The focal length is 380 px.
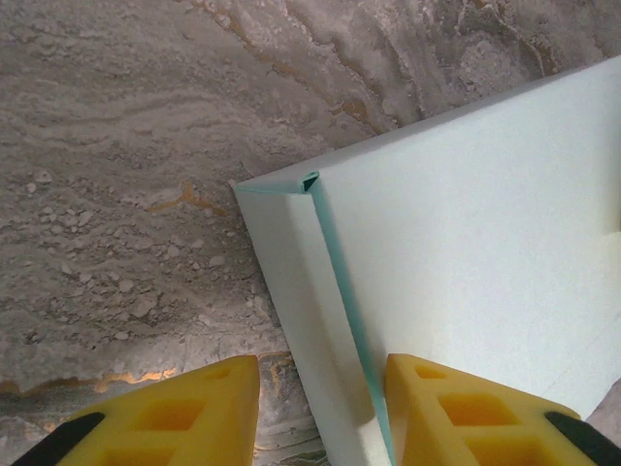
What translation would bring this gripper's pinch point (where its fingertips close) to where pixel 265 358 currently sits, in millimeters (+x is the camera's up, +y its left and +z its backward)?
(-5, 17, -30)

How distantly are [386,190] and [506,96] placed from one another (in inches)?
2.33

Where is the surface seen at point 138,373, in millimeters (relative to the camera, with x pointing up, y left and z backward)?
(-38, 48, -103)

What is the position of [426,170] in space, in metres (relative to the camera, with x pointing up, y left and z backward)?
(0.016, -0.027, -0.094)

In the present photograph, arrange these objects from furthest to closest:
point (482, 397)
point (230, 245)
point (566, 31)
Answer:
point (566, 31) → point (230, 245) → point (482, 397)

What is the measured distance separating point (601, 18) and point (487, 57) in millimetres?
101

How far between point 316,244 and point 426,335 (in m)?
0.042

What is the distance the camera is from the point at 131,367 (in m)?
0.102

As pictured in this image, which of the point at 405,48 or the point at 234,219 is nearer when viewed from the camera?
the point at 234,219

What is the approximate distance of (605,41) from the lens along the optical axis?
210mm

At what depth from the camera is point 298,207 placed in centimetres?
7.9

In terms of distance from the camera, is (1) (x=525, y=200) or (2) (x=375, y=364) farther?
(1) (x=525, y=200)

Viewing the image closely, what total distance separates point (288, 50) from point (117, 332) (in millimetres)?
94

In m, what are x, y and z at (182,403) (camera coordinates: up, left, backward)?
(-0.032, 0.025, -0.071)

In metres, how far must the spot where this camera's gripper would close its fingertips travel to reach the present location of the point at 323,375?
0.006

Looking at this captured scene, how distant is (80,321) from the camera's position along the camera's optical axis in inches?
3.73

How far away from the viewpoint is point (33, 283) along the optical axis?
0.292 feet

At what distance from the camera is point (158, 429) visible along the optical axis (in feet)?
0.229

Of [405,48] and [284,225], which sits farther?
[405,48]

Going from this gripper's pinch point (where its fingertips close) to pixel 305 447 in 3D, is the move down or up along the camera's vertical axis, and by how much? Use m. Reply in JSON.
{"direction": "down", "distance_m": 0.041}

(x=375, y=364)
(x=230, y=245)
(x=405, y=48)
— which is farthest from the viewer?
(x=405, y=48)

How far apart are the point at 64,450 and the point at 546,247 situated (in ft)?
0.449

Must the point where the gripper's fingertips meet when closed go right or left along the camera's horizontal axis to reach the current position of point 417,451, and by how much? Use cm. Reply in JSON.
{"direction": "right", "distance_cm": 1.6}

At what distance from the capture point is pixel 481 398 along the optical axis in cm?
6.9

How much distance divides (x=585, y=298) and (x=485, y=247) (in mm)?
69

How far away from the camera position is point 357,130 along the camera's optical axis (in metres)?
0.132

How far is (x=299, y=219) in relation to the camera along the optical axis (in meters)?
0.080
